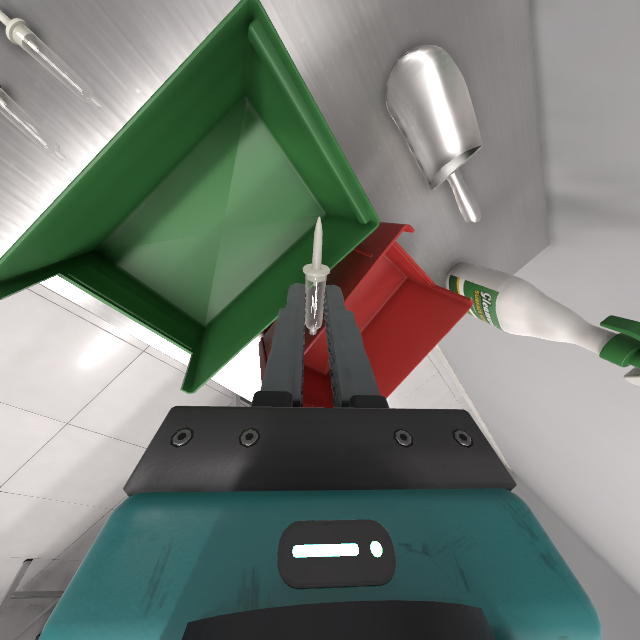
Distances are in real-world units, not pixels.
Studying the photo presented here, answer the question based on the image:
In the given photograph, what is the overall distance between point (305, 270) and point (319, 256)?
1.2 centimetres

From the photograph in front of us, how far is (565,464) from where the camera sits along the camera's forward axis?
1357mm

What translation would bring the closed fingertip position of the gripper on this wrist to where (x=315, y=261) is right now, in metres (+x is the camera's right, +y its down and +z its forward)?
(0.001, -0.018, -0.022)

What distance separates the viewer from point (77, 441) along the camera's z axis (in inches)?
51.93

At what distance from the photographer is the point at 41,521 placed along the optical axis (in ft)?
4.88

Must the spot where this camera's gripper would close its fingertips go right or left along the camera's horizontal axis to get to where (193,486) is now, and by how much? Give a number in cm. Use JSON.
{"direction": "left", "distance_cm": 2.1}

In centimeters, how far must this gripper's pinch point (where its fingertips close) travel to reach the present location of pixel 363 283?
21.2

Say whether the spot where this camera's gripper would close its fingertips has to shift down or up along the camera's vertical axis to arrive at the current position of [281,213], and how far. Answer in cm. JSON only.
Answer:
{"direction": "up", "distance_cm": 11.2}

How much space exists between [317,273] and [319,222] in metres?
0.03

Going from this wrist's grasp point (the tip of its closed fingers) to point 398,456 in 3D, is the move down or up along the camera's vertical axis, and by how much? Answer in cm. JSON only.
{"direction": "down", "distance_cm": 4.9}

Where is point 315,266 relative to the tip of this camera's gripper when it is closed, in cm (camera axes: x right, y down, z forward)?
(0.1, -1.6, -2.1)

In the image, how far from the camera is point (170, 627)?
0.101 feet

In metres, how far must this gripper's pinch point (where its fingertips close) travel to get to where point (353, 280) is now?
0.08

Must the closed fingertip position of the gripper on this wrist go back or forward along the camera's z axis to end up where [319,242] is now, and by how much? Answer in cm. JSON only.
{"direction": "back", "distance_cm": 2.9}

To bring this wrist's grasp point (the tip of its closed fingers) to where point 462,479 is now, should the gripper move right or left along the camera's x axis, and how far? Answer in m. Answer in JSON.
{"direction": "right", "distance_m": 0.034}

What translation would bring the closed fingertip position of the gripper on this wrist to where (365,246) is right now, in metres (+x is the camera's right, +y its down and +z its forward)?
(0.052, -0.059, 0.077)

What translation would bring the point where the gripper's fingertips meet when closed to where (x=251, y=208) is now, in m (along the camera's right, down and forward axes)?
(-0.076, -0.112, 0.104)

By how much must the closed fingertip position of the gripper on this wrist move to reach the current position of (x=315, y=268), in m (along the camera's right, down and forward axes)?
(0.001, -0.015, -0.020)

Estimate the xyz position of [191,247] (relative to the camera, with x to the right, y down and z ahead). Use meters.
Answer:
(-0.150, -0.084, 0.270)
